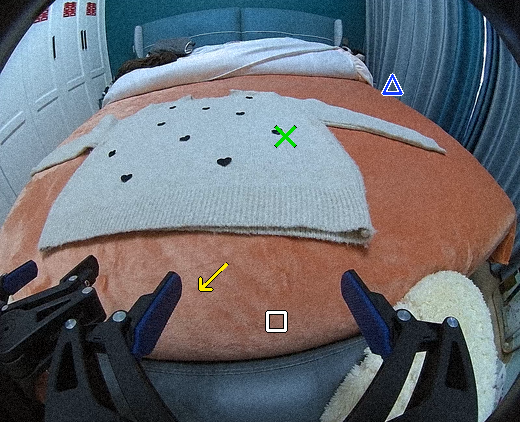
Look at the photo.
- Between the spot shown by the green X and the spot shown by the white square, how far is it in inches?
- 12.0 inches
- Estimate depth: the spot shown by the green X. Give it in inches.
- 13.6 inches
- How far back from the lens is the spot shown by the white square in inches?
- 6.2 inches
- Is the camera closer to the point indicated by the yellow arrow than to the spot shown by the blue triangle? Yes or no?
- yes
